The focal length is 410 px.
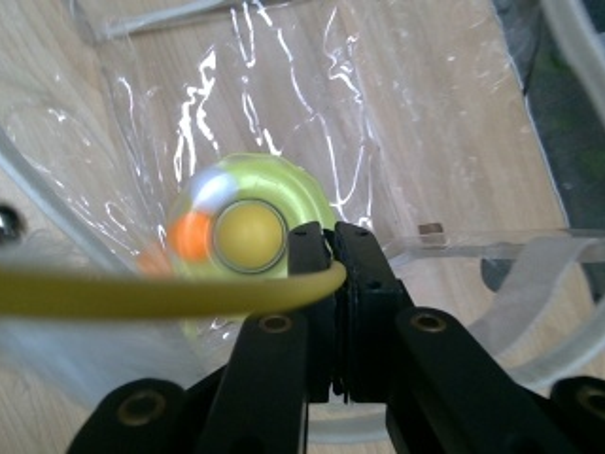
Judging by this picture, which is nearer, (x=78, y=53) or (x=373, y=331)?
(x=373, y=331)

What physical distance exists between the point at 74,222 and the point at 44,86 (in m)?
0.098

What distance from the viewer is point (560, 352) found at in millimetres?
142

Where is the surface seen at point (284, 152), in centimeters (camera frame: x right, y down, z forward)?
(-1.4, -5.9, 32.7)

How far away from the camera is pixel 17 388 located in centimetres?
27.2

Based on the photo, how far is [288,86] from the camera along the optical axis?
330 mm

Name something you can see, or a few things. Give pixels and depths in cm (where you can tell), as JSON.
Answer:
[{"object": "bag", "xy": [424, 114], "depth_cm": 36.3}, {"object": "yellow cord", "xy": [112, 292]}, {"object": "toy", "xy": [248, 231]}]

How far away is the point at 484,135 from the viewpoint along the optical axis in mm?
380

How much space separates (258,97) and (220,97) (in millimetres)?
30

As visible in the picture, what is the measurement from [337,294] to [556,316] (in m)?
0.396

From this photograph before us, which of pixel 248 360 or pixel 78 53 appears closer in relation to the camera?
pixel 248 360

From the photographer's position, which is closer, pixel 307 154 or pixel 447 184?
pixel 307 154

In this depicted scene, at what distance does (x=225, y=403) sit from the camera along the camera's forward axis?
5.3 centimetres

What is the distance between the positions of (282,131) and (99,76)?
5.50 inches

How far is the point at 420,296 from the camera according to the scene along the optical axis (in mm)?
356

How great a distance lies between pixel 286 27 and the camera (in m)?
0.331

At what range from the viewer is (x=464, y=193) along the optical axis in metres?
0.372

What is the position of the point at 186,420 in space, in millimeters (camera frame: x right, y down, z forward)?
(-17, 28, 58)
